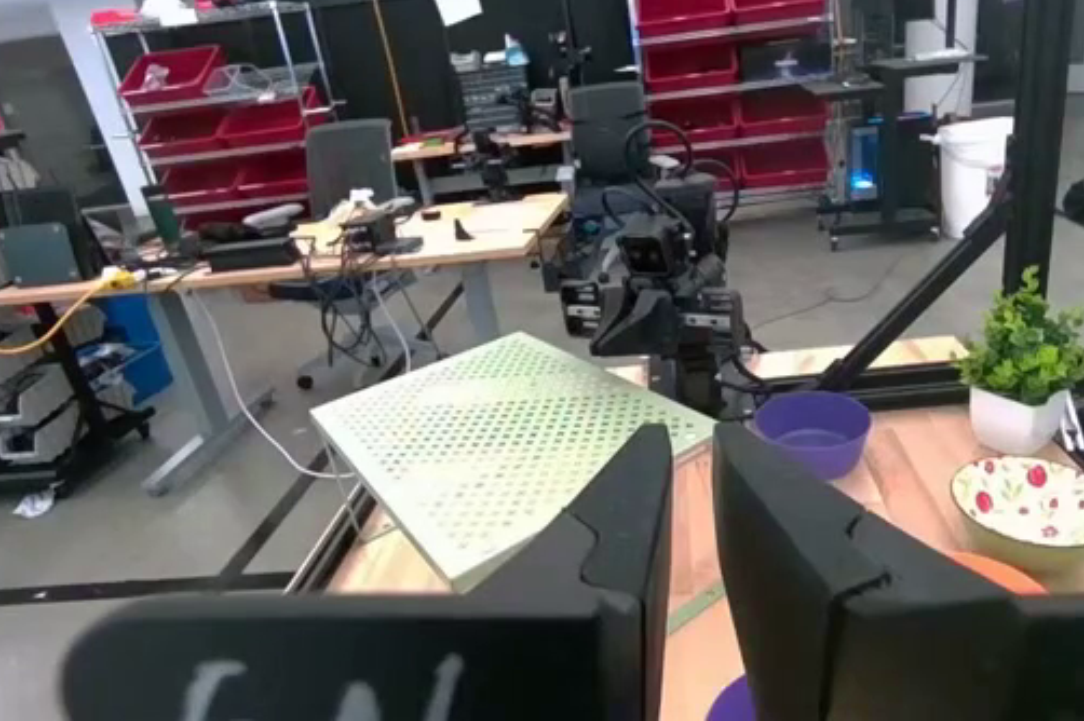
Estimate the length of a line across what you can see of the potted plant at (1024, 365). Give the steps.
True size ≈ 14.4 cm
Opposite edges: (977, 434), (1061, 311)
Size in the image = √((1061 - 977)² + (434 - 311)²) = 149 px
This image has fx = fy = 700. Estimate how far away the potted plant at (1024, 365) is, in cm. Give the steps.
Depth = focal length × true size / size in the image = 700 × 14.4 / 149 = 67.7 cm
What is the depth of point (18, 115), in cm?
432.9
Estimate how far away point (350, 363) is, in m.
3.429
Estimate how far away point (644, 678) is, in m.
0.066
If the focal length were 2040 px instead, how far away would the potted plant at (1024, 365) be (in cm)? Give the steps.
Depth = focal length × true size / size in the image = 2040 × 14.4 / 149 = 197.2 cm
